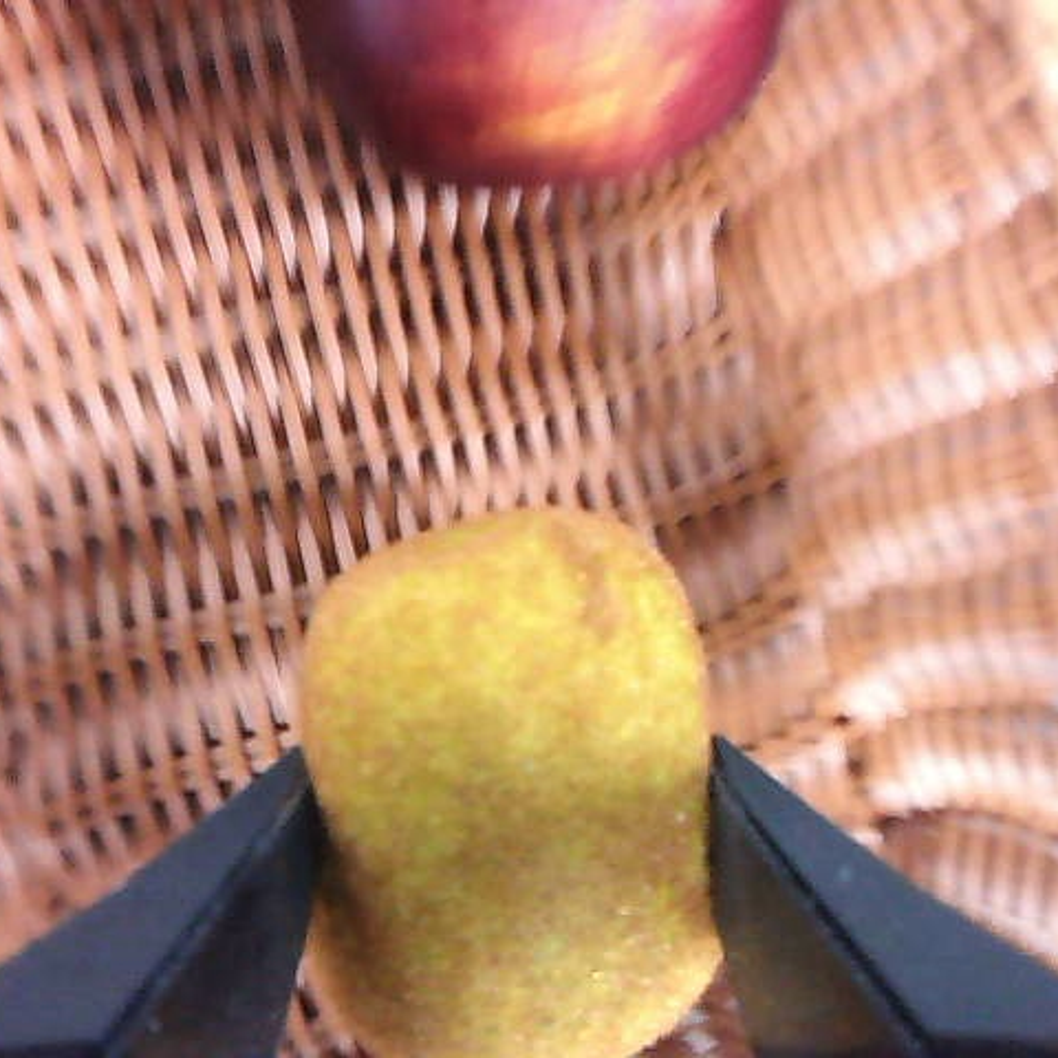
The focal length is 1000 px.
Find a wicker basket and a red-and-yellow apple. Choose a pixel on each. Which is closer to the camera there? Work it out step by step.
Wicker basket: at (80, 508), depth ≈ 16.1 cm
Red-and-yellow apple: at (543, 78), depth ≈ 11.9 cm
Compare the depths: 11.9 < 16.1
Closer: red-and-yellow apple
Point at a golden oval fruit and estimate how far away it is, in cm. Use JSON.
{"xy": [512, 772], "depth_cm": 10.5}
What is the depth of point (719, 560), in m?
0.168
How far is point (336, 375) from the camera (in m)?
0.164
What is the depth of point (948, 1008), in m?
0.070
